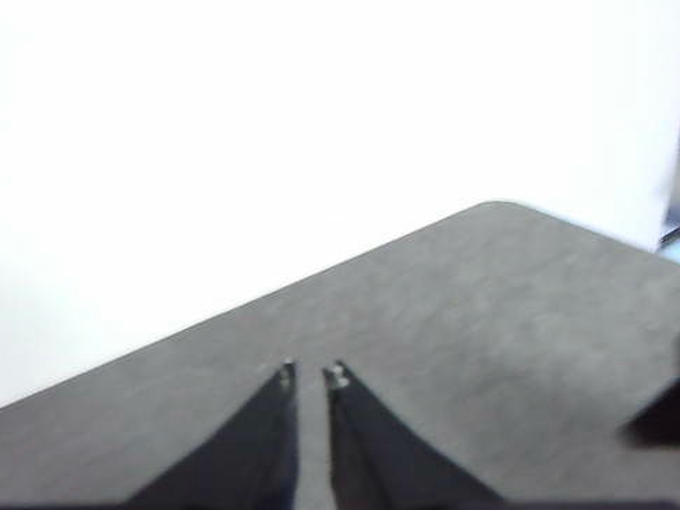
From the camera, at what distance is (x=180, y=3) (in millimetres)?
654

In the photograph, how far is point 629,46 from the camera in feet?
3.957

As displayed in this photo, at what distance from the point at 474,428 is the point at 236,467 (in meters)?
0.606

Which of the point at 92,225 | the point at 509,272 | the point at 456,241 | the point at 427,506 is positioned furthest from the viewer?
the point at 456,241

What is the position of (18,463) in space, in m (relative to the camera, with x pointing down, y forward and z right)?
(0.208, 0.622, -0.321)

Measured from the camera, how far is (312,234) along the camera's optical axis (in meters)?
0.892

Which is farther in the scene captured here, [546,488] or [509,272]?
[509,272]

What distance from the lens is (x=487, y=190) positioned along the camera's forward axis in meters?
1.108

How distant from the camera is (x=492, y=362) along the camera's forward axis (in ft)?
2.449

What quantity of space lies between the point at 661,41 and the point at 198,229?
101.7cm

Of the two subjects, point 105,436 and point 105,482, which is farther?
point 105,436

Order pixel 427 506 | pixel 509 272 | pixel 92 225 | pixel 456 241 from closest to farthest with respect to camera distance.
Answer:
pixel 427 506, pixel 92 225, pixel 509 272, pixel 456 241

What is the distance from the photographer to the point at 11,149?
60.6 cm

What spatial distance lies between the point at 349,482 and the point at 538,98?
1088mm

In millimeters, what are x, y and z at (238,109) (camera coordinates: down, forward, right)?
(-172, 743, -119)

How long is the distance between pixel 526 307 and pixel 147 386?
1.604ft

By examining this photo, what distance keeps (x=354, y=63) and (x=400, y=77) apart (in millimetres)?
86

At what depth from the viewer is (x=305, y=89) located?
31.13 inches

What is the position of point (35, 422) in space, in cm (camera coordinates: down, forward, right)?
(18.1, 67.2, -32.8)

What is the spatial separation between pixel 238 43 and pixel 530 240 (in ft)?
1.805

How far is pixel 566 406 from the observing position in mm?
681

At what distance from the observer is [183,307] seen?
80.1 centimetres

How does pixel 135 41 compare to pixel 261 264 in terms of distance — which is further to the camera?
pixel 261 264
